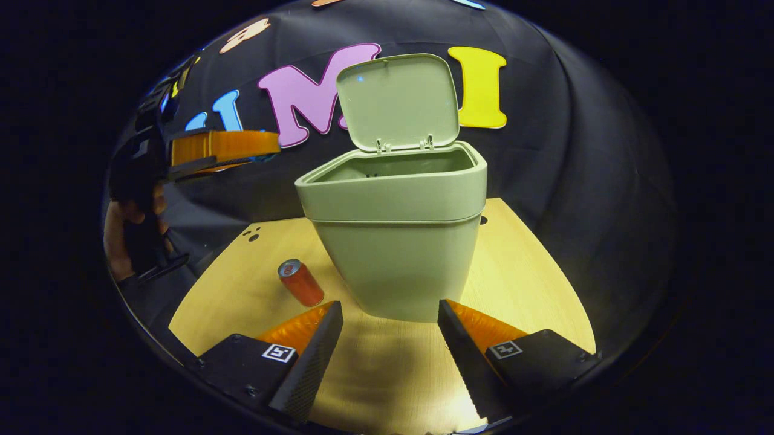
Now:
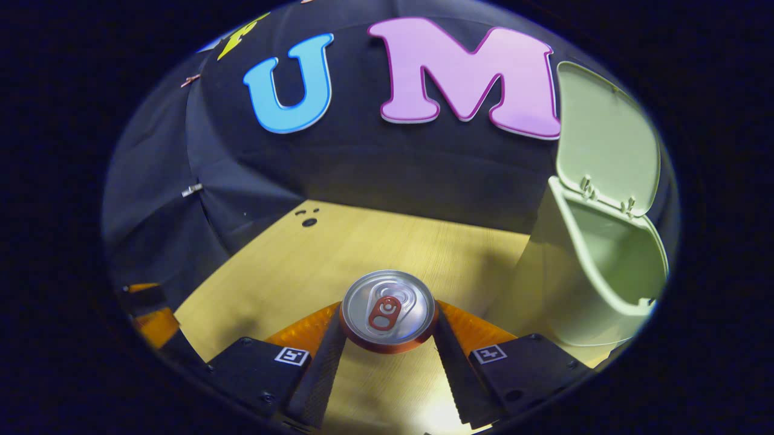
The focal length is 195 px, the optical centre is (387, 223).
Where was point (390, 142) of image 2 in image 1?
[287, 162]
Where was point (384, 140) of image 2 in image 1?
[284, 161]
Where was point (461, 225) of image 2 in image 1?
hidden
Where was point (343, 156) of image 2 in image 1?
[262, 180]
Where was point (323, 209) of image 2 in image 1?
[263, 227]
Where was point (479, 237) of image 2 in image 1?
hidden
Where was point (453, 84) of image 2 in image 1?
[311, 111]
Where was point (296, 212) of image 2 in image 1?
[244, 233]
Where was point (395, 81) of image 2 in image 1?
[278, 120]
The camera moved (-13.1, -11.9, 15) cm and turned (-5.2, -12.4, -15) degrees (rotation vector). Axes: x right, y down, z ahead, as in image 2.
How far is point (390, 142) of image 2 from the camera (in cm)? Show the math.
Match in image 1: (287, 162)
Lens distortion: too large to triangulate
Depth by eye ≈ 39.2 cm
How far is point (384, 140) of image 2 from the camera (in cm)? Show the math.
Match in image 1: (284, 161)
Lens distortion: too large to triangulate
Depth by eye ≈ 39.1 cm
